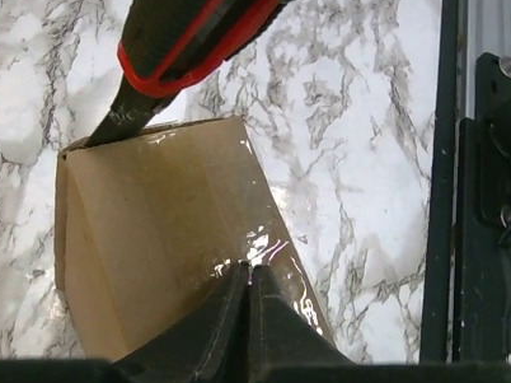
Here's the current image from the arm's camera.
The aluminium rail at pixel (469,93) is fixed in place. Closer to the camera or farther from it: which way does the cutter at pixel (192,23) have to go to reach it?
Farther.
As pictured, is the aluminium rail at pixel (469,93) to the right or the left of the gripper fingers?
Right.
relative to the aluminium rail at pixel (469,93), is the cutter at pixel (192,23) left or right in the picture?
Left.
